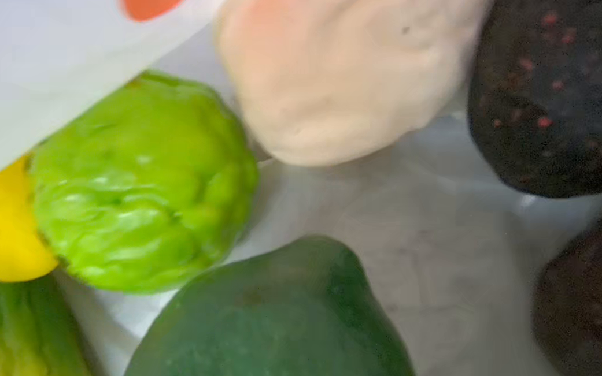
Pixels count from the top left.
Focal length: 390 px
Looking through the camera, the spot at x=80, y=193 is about 10 cm away.
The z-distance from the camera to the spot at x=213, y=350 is 6 cm.
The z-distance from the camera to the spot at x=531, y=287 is 13 cm.
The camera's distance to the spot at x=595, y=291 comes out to 9 cm.
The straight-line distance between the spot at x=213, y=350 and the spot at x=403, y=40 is 8 cm.
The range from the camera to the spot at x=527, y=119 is 10 cm.
